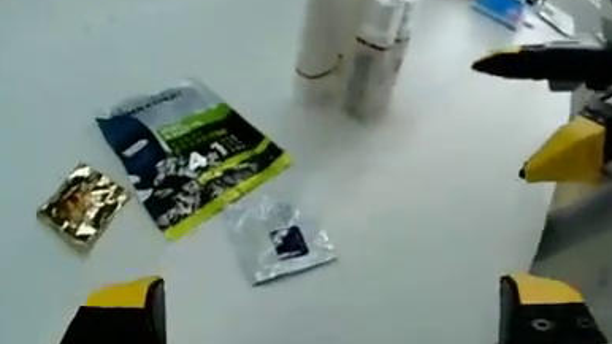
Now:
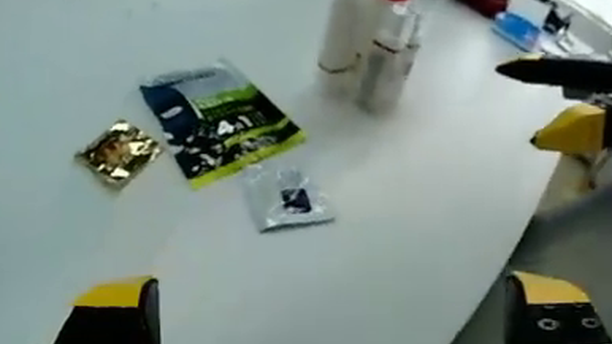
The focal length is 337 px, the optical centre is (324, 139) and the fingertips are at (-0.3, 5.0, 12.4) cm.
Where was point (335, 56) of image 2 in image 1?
[315, 59]
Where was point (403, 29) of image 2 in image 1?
[391, 22]
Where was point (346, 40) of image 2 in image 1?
[326, 40]
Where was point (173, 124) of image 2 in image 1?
[138, 163]
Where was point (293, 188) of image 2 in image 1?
[284, 226]
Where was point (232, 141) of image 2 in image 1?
[207, 177]
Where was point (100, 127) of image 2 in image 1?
[61, 176]
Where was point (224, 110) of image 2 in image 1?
[194, 138]
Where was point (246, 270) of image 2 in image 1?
[243, 334]
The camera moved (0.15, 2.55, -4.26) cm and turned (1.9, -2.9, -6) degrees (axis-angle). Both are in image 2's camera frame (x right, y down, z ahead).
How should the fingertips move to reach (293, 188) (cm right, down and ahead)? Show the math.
Match in image 1: (284, 226)
Lens distortion: small
With the camera's turn undone = (284, 226) rotated by (-1.9, 2.9, 6) degrees = (291, 234)
Parallax in y = 234 - 188 = 46 px
Pixels from centre = 234 - 139 = 95 px
Depth = (focal length * move down - pixels from centre * move ahead) / parallax = (337 * 2.55 - 95 * (-4.26)) / 46 = (859.35 - (-404.7)) / 46 = 1264.05 / 46 = 27.5 cm
Right of the camera = (x - centre x) * depth / focal length = (293 - 324) * 27.5 / 337 = -2.5 cm
Down from the camera = (y - centre y) * depth / focal length = (188 - 139) * 27.5 / 337 = 4.0 cm
From the fingertips = (right, down, depth) - fingertips = (-2.5, 4.0, 27.5) - (-0.3, 5.0, 12.4) = (-2.2, -1.0, 15.1) cm
Between the fingers? no
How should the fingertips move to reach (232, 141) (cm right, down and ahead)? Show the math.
Match in image 1: (207, 177)
Lens distortion: small
With the camera's turn undone = (207, 177) rotated by (-1.9, 2.9, 6) degrees = (222, 176)
Parallax in y = 176 - 141 = 35 px
Pixels from centre = 176 - 139 = 37 px
Depth = (focal length * move down - pixels from centre * move ahead) / parallax = (337 * 2.55 - 37 * (-4.26)) / 35 = (859.35 - (-157.62)) / 35 = 1016.97 / 35 = 29.1 cm
Right of the camera ~ -8.2 cm
Down from the camera ~ 0.2 cm
From the fingertips = (right, down, depth) - fingertips = (-8.2, 0.2, 29.1) - (-0.3, 5.0, 12.4) = (-7.9, -4.8, 16.7) cm
Between the fingers? no
